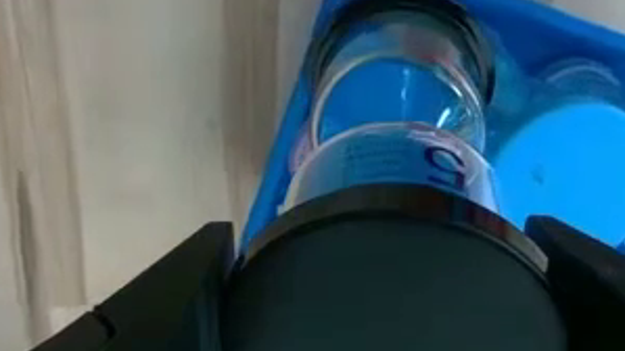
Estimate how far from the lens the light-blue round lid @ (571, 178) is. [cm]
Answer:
16.8
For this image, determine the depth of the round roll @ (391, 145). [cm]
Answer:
10.2
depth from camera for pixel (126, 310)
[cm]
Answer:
7.6
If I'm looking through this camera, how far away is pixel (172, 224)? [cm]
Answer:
26.6
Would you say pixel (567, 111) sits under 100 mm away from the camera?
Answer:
nope
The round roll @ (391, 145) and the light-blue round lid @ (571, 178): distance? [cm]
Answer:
8.5
